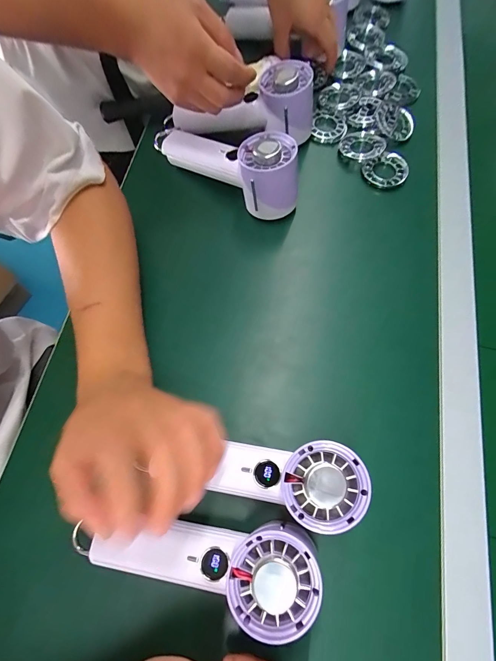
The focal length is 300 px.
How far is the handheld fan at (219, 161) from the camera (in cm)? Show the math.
Edges: (153, 145), (297, 149)
True size ≈ 16.9 cm
Size in the image = √((297 − 153)² + (149 − 145)²) = 144 px
Depth = focal length × true size / size in the image = 300 × 16.9 / 144 = 35.2 cm
